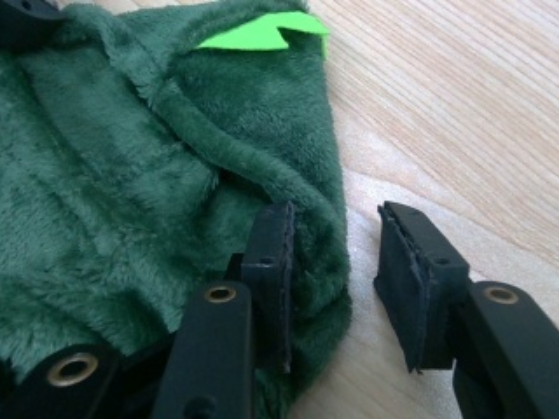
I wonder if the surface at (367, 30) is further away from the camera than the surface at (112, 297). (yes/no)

Yes

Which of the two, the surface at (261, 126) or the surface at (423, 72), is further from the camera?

Between the surface at (423, 72) and the surface at (261, 126), the one that lies farther from the camera is the surface at (423, 72).

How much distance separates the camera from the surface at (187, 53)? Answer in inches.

Along the camera's viewing axis, the surface at (187, 53) is 4.0 inches out.

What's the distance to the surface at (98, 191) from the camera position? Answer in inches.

The distance from the camera to the surface at (98, 191) comes out to 3.6 inches.

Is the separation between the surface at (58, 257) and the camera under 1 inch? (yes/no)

No

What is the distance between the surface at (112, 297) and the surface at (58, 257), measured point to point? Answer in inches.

The 3D distance between the surface at (112, 297) and the surface at (58, 257) comes to 0.6 inches.

